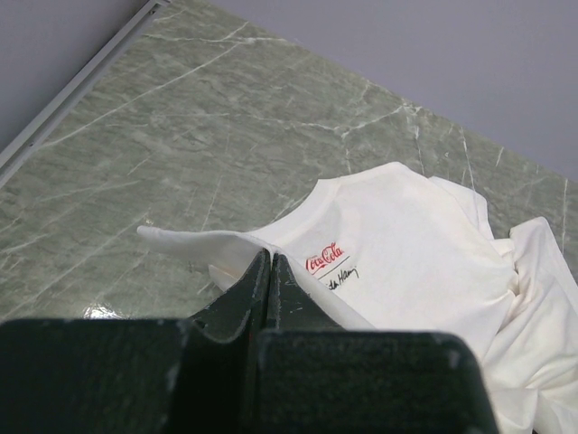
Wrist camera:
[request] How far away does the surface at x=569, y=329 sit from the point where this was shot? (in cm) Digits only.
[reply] 49.0
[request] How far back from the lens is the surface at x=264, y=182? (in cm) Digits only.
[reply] 43.9
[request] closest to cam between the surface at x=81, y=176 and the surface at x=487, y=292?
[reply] surface at x=81, y=176
